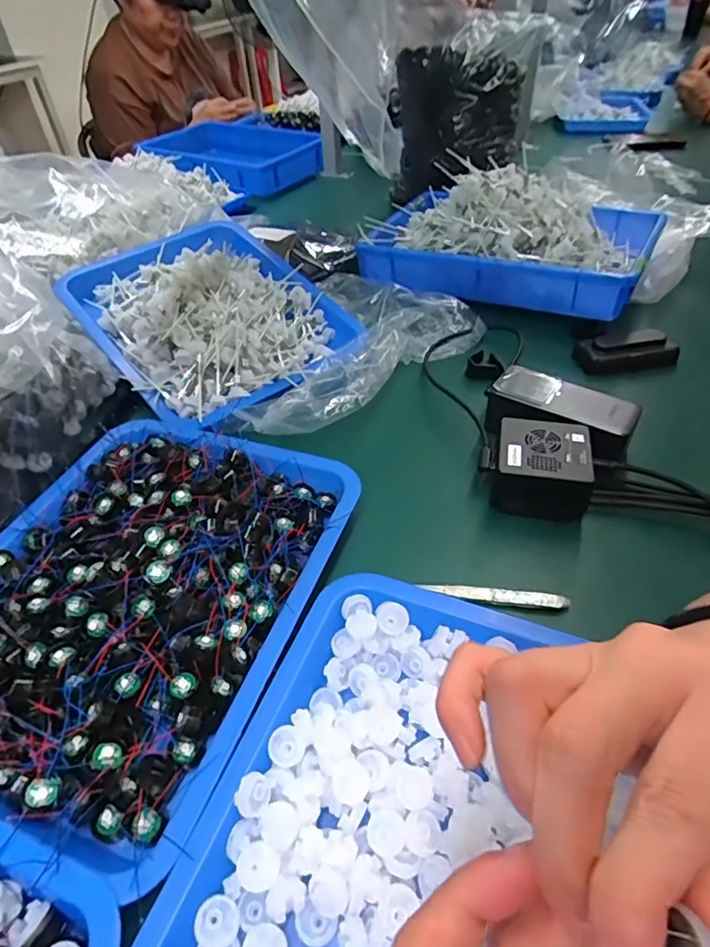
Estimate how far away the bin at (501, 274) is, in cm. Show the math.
Endpoints: (356, 244), (642, 272)
Actual size: about 39.3 cm
Apparent size = sqrt((642 - 356)^2 + (272 - 244)^2) = 287 px
Focal length: about 540 px
Distance = focal length * actual size / apparent size = 540 * 39.3 / 287 = 73.9 cm
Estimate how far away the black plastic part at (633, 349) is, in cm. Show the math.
Endpoints: (572, 358), (679, 347)
Actual size: about 12.1 cm
Apparent size = sqrt((679 - 572)^2 + (358 - 347)^2) = 108 px
Distance = focal length * actual size / apparent size = 540 * 12.1 / 108 = 60.5 cm
